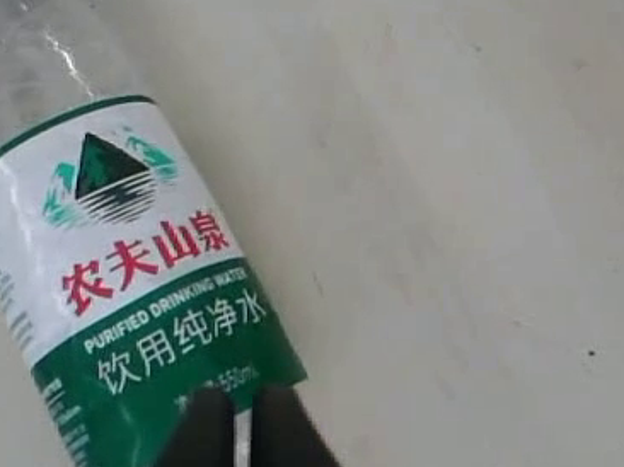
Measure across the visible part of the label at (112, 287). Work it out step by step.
Real size ≈ 5.6 cm
Opposite edges: (15, 337), (228, 230)
Size in the image = √((228 − 15)² + (337 − 230)²) = 238 px
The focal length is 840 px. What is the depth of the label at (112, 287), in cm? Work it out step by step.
Depth = focal length × real size / size in the image = 840 × 5.6 / 238 = 19.8 cm
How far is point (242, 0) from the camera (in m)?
0.284
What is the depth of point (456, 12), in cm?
27.4
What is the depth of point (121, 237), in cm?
19.1
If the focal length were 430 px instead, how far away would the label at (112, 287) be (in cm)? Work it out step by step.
Depth = focal length × real size / size in the image = 430 × 5.6 / 238 = 10.1 cm
